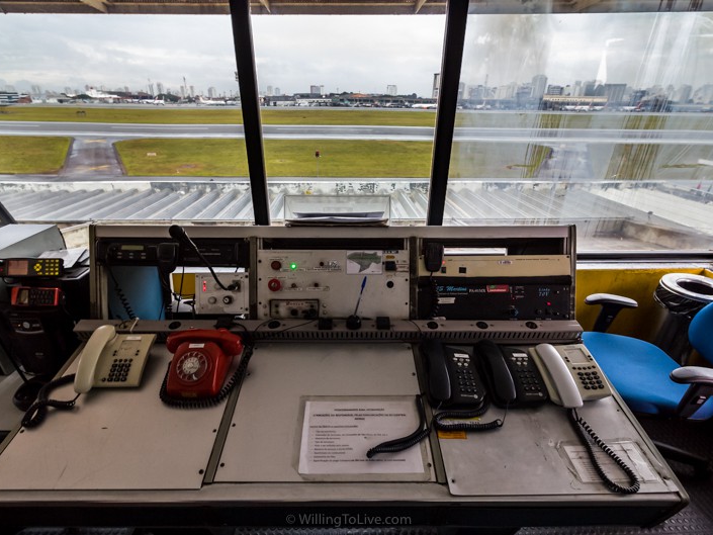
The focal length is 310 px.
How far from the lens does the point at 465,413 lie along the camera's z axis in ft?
2.93

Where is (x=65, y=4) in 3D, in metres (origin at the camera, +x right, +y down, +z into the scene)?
(-1.73, -1.56, 1.80)

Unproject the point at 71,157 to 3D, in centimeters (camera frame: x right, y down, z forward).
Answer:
(-238, -92, 254)

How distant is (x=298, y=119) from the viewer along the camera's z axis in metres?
2.26

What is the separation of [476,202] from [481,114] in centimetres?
68

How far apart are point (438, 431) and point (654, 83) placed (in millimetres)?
2711

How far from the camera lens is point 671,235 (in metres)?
2.51

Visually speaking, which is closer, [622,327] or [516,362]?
[516,362]

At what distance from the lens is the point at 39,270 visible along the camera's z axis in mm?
1183

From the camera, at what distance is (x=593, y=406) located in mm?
963

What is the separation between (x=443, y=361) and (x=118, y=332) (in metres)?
1.14

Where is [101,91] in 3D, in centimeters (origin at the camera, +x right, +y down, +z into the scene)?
(-171, -118, 205)

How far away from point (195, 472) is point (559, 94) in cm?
277

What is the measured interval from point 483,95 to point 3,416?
2885mm

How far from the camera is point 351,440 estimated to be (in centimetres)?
82

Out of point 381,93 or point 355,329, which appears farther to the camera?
point 381,93

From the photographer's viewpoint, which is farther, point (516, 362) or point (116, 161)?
point (116, 161)

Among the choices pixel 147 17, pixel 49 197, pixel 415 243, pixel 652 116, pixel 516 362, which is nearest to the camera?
pixel 516 362

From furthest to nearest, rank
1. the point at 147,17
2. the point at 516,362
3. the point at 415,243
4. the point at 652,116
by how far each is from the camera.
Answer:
the point at 652,116, the point at 147,17, the point at 415,243, the point at 516,362

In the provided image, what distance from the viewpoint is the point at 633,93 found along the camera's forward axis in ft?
7.00

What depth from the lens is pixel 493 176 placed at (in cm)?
250

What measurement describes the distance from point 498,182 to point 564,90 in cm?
70

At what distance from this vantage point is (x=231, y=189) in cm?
267
